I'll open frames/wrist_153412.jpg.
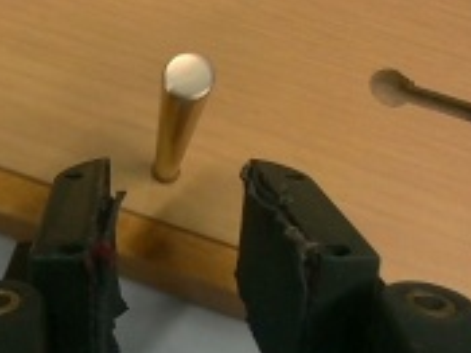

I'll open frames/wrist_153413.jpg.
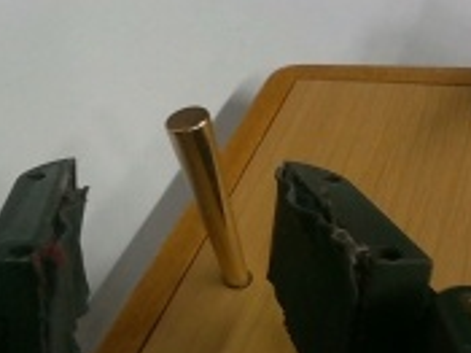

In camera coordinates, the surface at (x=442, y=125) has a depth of 16.6 centimetres.
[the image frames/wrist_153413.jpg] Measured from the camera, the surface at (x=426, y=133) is 16.4 centimetres away.
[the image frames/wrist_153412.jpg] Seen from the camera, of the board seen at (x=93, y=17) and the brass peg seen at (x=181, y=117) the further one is the board.
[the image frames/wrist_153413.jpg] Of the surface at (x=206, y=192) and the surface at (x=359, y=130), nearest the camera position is the surface at (x=206, y=192).
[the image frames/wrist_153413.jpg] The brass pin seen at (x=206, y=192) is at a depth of 10.4 centimetres.
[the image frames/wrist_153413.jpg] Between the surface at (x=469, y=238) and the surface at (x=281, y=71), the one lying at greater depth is the surface at (x=281, y=71).
